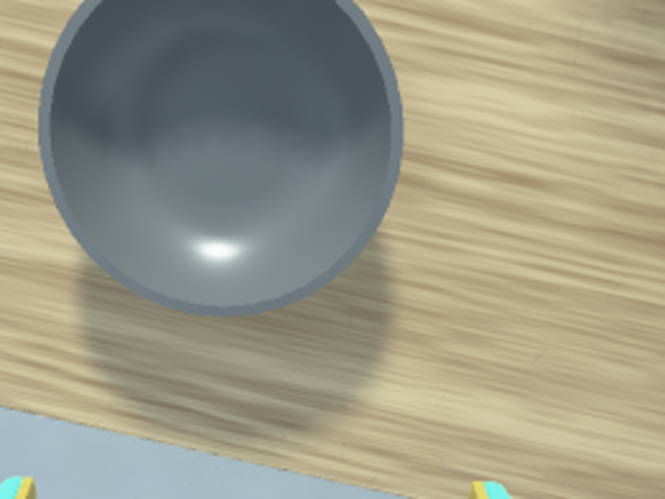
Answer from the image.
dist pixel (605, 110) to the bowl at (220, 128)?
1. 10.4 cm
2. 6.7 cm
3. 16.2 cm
1.
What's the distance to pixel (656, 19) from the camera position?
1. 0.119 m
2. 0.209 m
2.
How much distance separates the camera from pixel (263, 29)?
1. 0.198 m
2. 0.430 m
1.
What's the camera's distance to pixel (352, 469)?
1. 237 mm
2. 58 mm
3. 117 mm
1.
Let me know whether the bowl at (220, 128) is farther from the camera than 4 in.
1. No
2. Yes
2.
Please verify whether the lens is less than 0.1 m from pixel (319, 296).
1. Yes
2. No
2.
